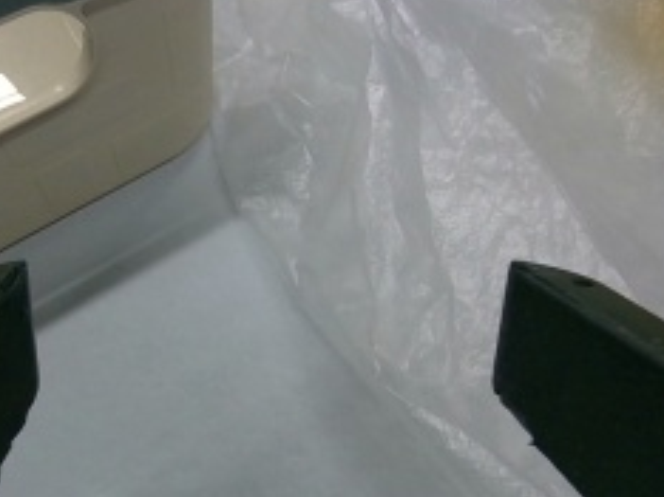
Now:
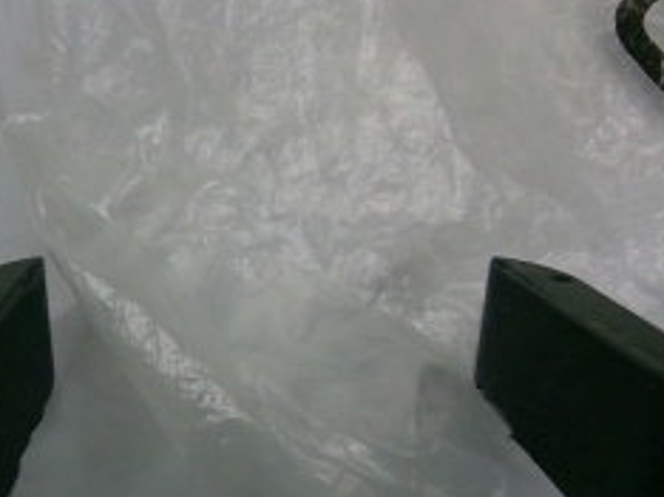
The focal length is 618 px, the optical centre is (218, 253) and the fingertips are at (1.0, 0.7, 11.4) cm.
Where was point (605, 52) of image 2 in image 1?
out of view
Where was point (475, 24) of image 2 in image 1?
[637, 239]
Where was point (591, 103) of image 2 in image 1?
out of view
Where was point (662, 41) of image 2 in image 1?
out of view
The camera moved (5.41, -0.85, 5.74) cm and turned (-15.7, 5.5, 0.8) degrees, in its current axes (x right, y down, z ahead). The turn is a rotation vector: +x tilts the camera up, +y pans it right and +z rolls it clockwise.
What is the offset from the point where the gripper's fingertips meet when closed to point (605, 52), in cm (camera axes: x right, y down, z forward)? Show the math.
Same point in image 1: out of view, so can't triangulate
Depth ≈ 12.7 cm
Right of the camera ≈ 8.1 cm
Down from the camera ≈ -4.2 cm
From the fingertips = (right, down, depth) − fingertips = (8.1, -4.2, 12.7) − (1.0, 0.7, 11.4) = (7.1, -4.9, 1.3) cm
Between the fingers? no
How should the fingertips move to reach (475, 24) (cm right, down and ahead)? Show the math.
Same point in image 1: (637, 239)
Lens distortion: small
With the camera's turn undone = (637, 239) rotated by (15.7, -5.5, -0.8) degrees = (570, 65)
Shift in x = 570 − 475 = 95 px
Pixels from centre = 570 − 218 = 352 px
Depth = (focal length × move right − pixels from centre × move ahead) ÷ shift = (618 × 5.41 − 352 × 5.74) ÷ 95 = (3343.38 − 2020.48) ÷ 95 = 1322.9 ÷ 95 = 13.9 cm
Right of the camera = (x − centre x) × depth ÷ focal length = (475 − 218) × 13.9 ÷ 618 = 5.8 cm
Down from the camera = (y − centre y) × depth ÷ focal length = (24 − 253) × 13.9 ÷ 618 = -5.2 cm
From the fingertips = (right, down, depth) − fingertips = (5.8, -5.2, 13.9) − (1.0, 0.7, 11.4) = (4.8, -5.9, 2.5) cm
Between the fingers? no
